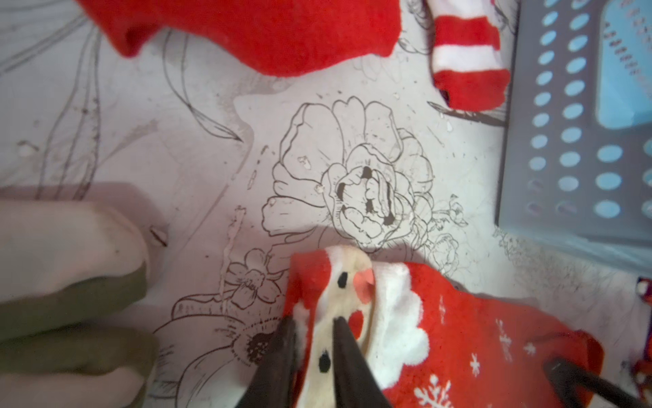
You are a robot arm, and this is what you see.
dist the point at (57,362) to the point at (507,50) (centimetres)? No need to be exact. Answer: roughly 30 cm
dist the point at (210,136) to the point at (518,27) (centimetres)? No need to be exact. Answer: roughly 25 cm
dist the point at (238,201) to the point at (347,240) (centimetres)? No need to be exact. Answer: roughly 6 cm
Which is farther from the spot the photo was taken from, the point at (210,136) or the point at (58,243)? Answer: the point at (210,136)
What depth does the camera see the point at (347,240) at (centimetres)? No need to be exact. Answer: roughly 12 cm
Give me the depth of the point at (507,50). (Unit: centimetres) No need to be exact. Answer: roughly 18 cm
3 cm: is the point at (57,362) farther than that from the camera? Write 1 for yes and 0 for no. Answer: 1
